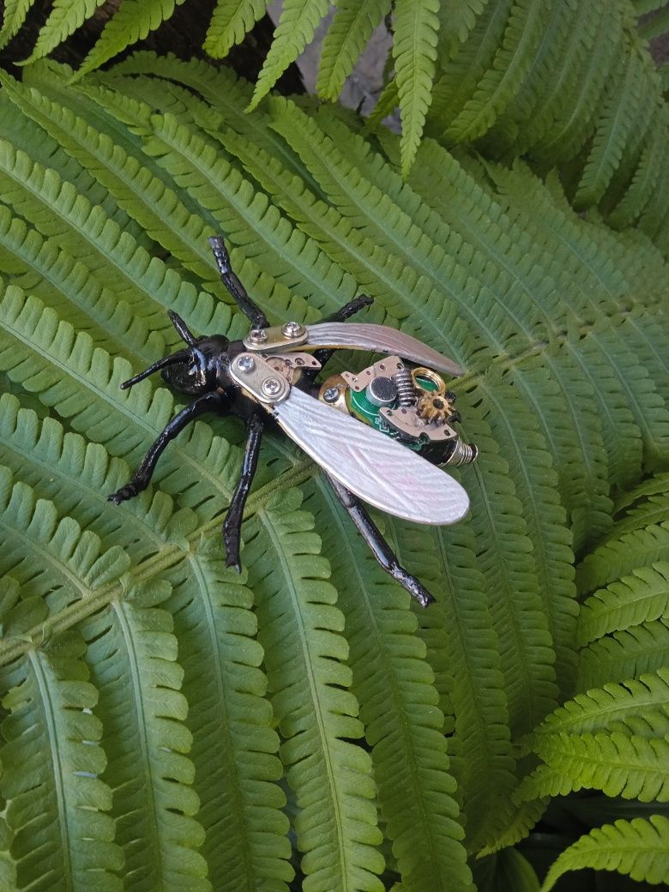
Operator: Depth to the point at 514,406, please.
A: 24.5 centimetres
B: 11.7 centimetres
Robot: A
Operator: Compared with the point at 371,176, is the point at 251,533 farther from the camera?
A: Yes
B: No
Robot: B
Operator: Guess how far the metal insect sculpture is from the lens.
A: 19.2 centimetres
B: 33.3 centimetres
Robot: A
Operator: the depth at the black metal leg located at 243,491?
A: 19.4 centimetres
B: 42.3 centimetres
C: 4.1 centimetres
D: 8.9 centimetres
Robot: A
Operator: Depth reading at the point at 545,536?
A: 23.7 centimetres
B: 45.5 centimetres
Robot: A
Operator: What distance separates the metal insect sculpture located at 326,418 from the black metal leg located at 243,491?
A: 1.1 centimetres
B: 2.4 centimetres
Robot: B
